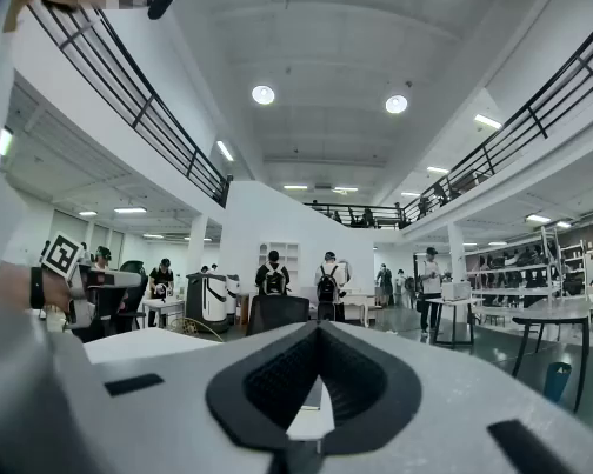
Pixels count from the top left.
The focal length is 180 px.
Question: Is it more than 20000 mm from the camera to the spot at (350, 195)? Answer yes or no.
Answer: no

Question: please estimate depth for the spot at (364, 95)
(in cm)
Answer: Approximately 414.4 cm.

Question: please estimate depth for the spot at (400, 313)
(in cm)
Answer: Maybe 462.0 cm.

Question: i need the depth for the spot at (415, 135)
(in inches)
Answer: The depth is 181.9 in.

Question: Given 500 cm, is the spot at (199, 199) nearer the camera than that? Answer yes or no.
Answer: yes

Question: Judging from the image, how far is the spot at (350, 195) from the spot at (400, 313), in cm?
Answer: About 707.3 cm, straight-line.

